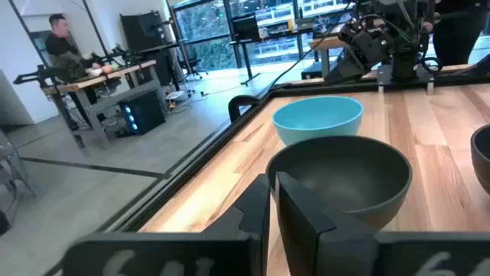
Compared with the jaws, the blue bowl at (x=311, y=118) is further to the right in the image.
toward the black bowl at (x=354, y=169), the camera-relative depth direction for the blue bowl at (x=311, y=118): closer
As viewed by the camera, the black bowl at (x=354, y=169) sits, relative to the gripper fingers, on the right.
